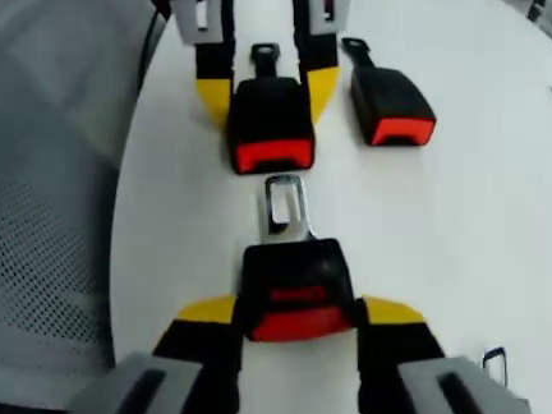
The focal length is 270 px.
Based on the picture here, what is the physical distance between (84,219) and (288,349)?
0.526 feet

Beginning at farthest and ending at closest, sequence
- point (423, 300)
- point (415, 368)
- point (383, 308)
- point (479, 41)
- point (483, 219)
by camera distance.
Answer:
1. point (479, 41)
2. point (483, 219)
3. point (423, 300)
4. point (383, 308)
5. point (415, 368)

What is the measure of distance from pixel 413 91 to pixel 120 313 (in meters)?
0.245

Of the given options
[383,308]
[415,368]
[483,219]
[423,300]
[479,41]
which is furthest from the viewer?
[479,41]

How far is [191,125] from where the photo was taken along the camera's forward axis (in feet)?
0.635

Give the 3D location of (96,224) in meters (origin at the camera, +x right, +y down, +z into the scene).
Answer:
(-0.134, 0.016, 0.170)

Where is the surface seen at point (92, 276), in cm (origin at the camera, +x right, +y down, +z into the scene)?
(-12.2, 4.9, 14.7)

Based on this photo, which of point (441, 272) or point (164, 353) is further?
point (441, 272)

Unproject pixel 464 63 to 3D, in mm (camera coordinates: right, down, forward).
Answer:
(240, -177, 246)

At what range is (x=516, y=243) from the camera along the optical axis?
140 millimetres

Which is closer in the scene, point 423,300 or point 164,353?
point 164,353

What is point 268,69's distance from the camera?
209 millimetres

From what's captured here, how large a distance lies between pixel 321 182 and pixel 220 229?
6.9cm

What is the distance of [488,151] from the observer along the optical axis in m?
0.179

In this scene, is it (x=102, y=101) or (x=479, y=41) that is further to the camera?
(x=479, y=41)

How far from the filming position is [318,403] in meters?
0.110

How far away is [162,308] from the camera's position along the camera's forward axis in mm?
133

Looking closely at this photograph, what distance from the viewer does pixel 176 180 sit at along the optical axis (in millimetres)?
171

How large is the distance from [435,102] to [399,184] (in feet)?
0.362

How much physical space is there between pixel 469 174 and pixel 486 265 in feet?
0.239

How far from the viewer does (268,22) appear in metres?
0.277

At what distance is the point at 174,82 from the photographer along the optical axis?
22.2cm
